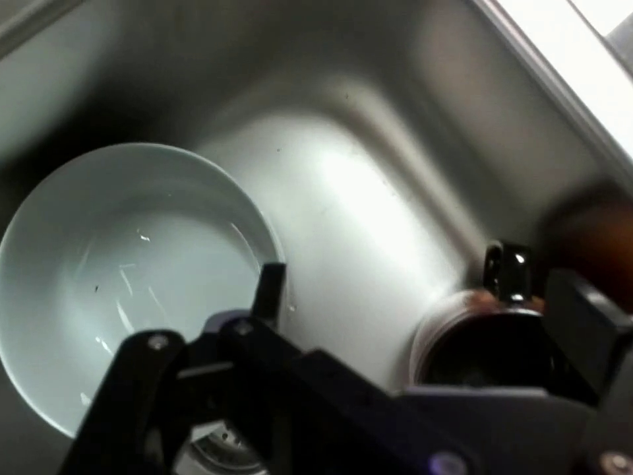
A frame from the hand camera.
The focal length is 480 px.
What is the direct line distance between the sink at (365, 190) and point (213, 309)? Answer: 13.7 cm
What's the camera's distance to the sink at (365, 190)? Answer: 34.4 cm
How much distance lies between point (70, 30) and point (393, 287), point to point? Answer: 24.4 cm
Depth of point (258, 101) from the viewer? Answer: 34.7 cm
